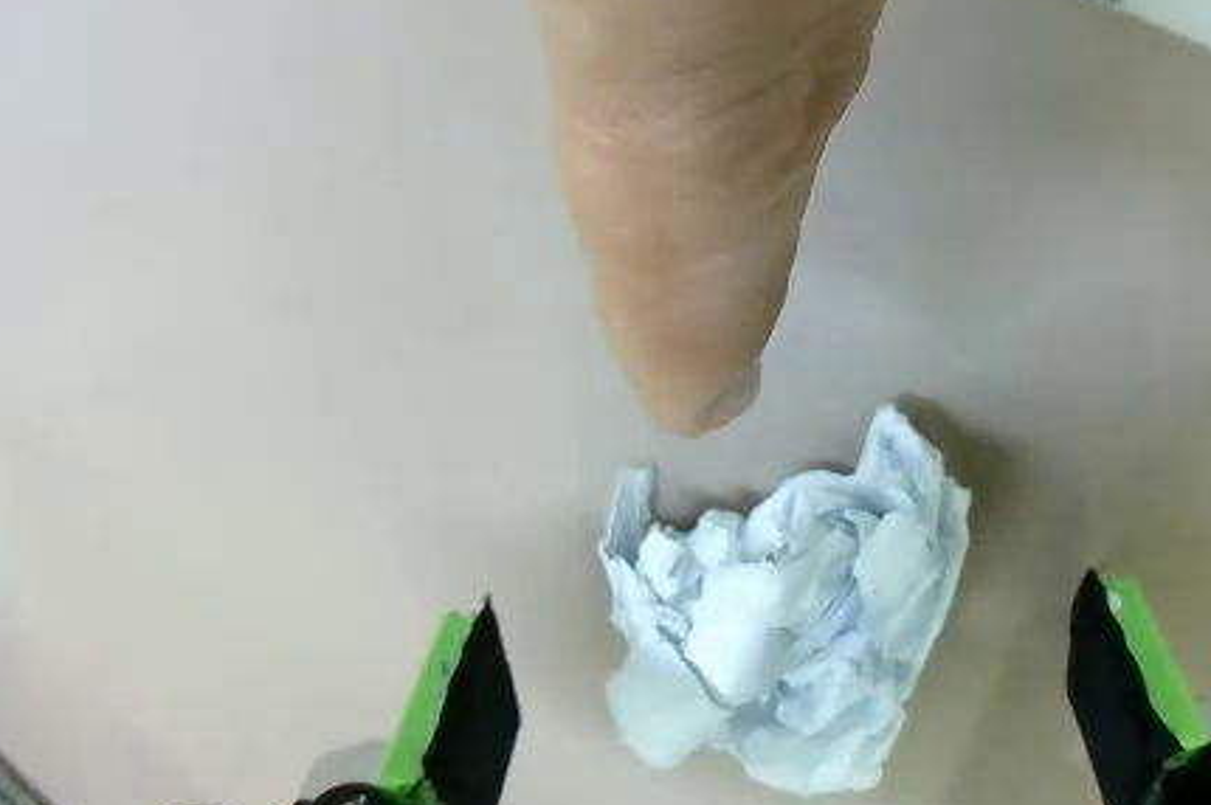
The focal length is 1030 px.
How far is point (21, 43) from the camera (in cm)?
19.6
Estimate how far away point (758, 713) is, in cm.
14.6
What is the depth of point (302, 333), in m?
0.181
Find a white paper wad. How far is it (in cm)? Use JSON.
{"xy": [784, 600], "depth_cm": 13.9}
